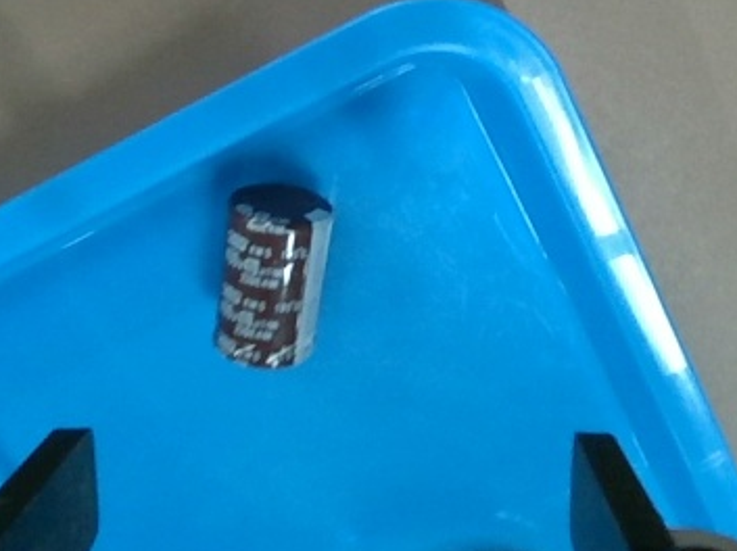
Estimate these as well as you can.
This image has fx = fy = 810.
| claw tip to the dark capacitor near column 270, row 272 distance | 68 mm |
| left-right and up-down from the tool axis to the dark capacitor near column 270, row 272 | 21 mm to the left, then 30 mm up |
